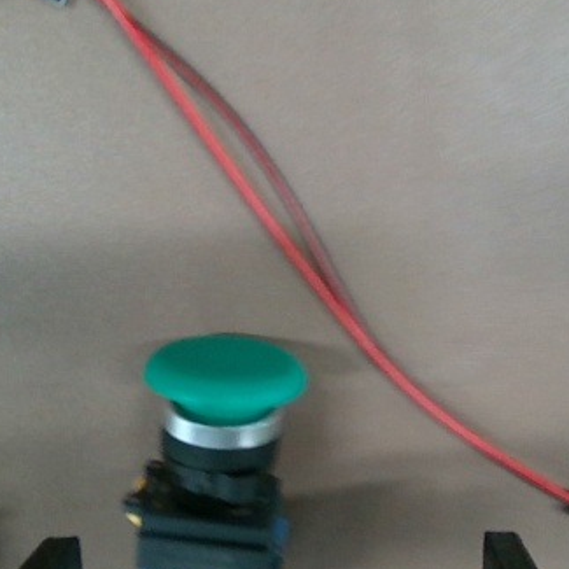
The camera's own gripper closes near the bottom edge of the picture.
### From the jaws, how far left or right is the green-capped button at (212, 503) (centimeters)?
Best guess: 1.8 cm to the left.

### The green-capped button at (212, 503) — depth (centimeters)?
Approximately 16.2 cm.

### Tell me the up/down offset of the green-capped button at (212, 503) relative to the end effector's line of sight in the wrist image. I need it in centimeters.
1.2 cm up relative to the gripper axis.

